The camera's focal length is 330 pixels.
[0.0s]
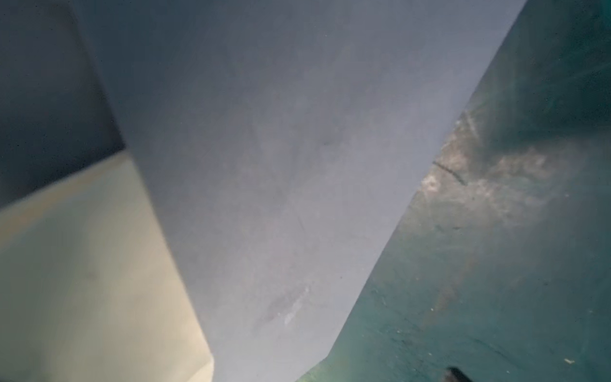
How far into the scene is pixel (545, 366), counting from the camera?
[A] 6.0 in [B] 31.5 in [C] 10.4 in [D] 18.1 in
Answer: A
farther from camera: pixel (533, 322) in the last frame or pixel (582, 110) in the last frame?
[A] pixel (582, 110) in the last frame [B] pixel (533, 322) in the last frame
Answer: B
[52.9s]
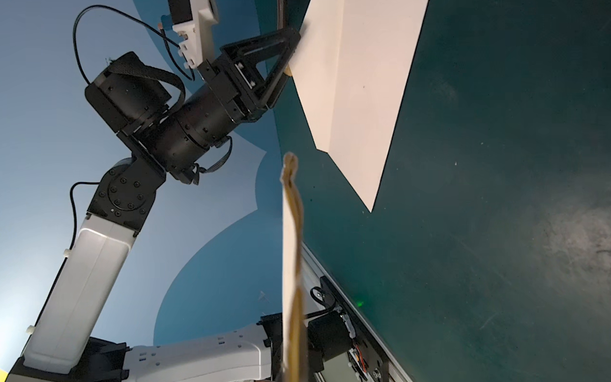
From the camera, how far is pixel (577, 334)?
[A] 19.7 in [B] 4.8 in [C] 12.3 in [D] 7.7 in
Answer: D
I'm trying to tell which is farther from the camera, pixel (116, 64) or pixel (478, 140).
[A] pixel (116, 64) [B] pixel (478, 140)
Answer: A
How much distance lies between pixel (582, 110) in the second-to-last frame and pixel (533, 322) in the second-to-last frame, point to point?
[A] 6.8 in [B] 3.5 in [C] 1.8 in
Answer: B
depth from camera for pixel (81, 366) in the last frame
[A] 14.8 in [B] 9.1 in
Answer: A
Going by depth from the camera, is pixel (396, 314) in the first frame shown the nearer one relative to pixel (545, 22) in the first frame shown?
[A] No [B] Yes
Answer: A
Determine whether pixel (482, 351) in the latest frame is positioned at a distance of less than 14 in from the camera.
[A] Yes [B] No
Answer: A
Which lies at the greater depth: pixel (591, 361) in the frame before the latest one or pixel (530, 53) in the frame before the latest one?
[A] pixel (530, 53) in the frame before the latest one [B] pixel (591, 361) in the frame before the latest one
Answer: B
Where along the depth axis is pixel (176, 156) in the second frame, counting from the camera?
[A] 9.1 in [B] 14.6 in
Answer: B
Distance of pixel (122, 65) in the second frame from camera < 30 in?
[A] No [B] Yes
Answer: B
